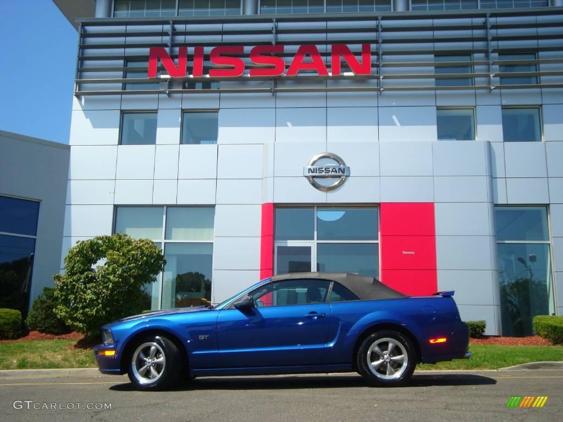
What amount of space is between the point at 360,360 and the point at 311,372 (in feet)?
2.09

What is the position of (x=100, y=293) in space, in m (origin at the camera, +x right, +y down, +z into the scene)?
(-3.93, 1.79, 12.70)

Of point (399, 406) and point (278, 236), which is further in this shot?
point (278, 236)

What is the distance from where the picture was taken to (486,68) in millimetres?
16984

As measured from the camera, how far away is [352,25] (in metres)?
17.5

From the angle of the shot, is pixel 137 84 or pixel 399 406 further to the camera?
pixel 137 84

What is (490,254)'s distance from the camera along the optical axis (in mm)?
15305

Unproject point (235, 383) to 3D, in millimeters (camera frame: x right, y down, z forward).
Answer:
(-655, 2437, 8227)

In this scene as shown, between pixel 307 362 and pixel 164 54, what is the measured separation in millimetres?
12550

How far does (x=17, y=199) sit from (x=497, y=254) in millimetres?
13483

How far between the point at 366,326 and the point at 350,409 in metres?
1.56

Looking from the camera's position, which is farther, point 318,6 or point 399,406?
point 318,6

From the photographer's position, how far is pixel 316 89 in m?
16.8

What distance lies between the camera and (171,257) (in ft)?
53.8

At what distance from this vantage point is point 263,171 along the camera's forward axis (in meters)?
16.5

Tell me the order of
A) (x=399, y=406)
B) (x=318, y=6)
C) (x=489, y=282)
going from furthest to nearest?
(x=318, y=6), (x=489, y=282), (x=399, y=406)

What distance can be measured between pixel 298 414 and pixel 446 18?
48.3 feet

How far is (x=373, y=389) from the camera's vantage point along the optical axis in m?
7.21

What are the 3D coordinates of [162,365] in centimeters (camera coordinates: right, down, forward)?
(-151, 197, 743)

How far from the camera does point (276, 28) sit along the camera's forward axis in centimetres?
1755

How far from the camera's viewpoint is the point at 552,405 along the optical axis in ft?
20.4

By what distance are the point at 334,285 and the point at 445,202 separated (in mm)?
8713

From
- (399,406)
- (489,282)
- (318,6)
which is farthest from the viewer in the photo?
(318,6)
